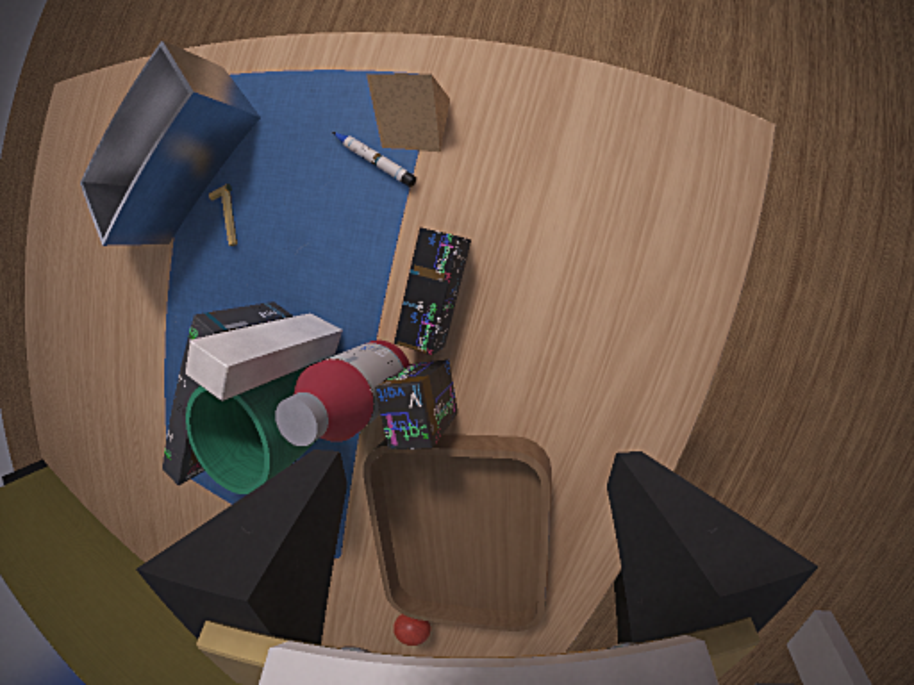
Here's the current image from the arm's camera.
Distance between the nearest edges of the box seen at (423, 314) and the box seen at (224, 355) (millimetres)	62 mm
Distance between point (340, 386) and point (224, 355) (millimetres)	75 mm
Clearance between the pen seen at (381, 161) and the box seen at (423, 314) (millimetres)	40 mm
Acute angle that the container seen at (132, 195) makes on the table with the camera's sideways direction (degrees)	40°
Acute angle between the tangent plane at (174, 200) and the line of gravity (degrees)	0°
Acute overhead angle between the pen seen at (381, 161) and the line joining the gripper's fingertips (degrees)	35°
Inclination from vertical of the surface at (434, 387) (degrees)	0°
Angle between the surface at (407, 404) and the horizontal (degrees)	0°
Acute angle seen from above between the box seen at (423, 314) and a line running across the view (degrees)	76°
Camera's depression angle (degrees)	73°
